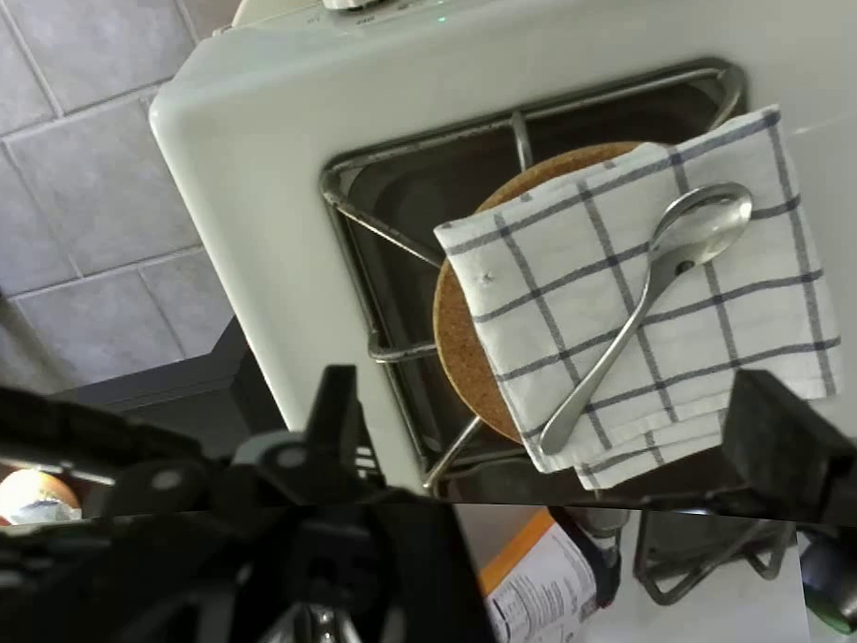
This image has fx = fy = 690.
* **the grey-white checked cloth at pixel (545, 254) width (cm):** 15.5
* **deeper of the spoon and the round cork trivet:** round cork trivet
